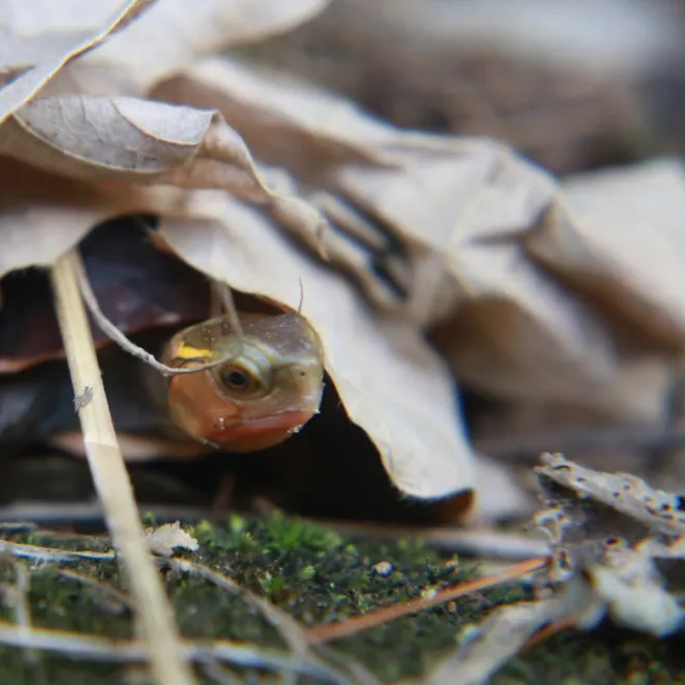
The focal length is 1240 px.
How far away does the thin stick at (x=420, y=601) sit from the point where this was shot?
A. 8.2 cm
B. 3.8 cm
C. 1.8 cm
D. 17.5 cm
D
